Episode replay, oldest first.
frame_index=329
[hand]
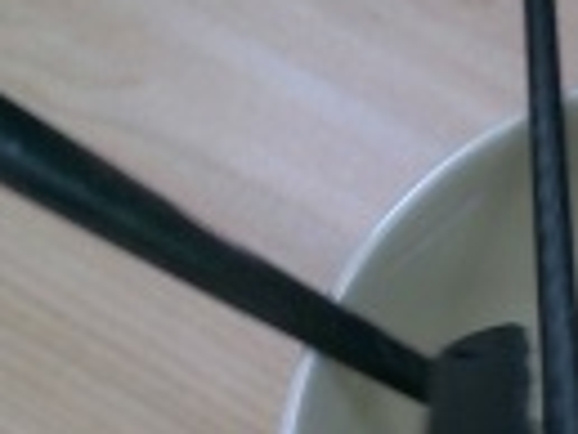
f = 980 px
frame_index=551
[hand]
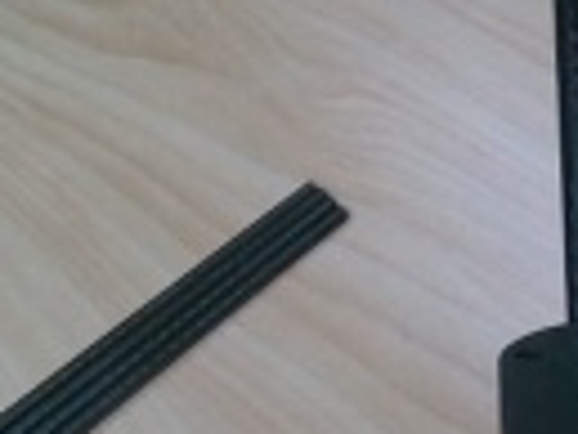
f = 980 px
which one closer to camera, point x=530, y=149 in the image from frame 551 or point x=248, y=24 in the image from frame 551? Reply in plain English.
Pretty sure it's point x=530, y=149 in the image from frame 551.
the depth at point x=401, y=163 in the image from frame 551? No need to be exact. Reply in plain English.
It's 31 cm away.
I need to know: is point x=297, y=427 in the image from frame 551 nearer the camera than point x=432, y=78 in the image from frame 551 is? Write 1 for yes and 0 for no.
1
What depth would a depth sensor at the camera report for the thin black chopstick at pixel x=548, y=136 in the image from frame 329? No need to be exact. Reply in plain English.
The thin black chopstick at pixel x=548, y=136 in the image from frame 329 sits about 13 cm away.
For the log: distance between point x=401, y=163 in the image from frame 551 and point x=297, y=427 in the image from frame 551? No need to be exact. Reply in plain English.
They're about 9 cm apart.
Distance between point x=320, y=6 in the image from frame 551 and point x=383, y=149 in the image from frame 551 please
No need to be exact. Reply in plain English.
roughly 7 cm
